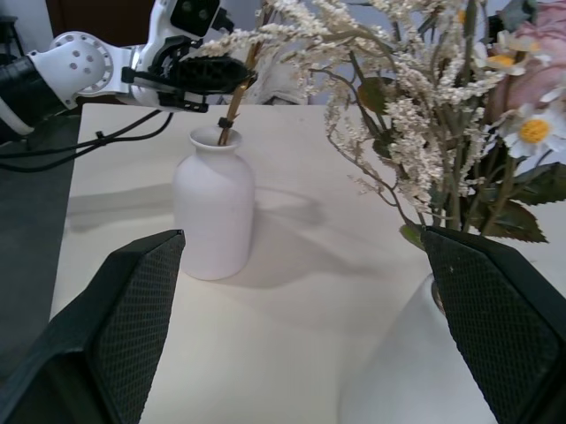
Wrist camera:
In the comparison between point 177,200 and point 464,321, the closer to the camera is point 464,321.
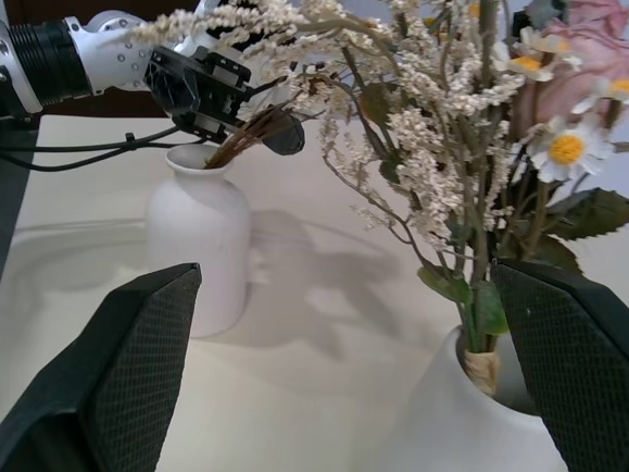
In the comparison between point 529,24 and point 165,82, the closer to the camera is point 529,24.
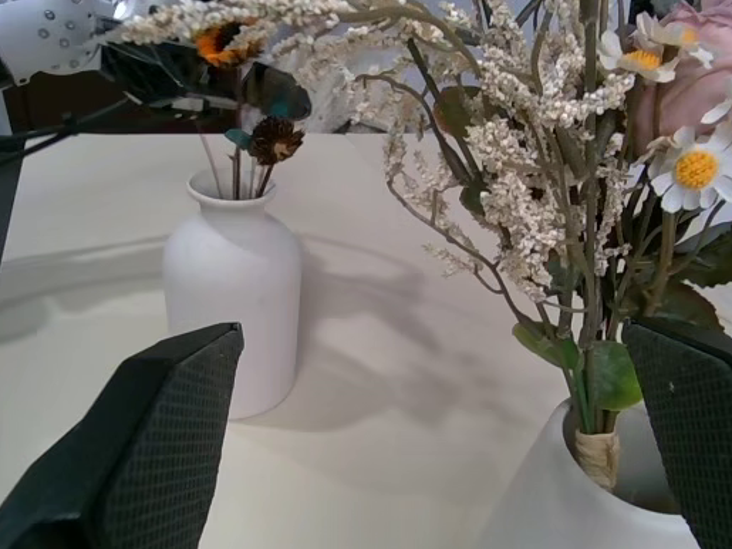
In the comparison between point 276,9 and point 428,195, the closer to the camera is point 276,9.
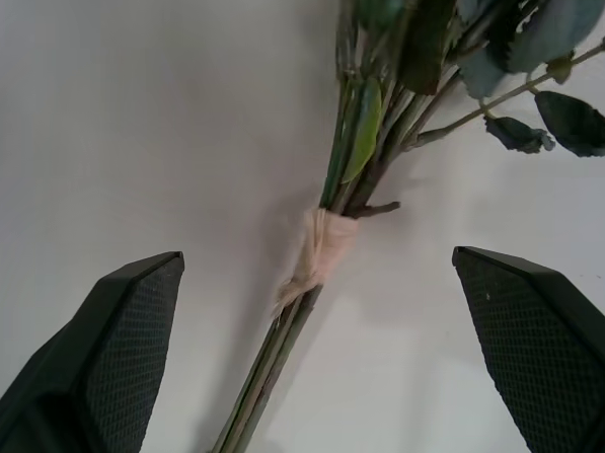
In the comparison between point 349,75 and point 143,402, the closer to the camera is point 143,402.
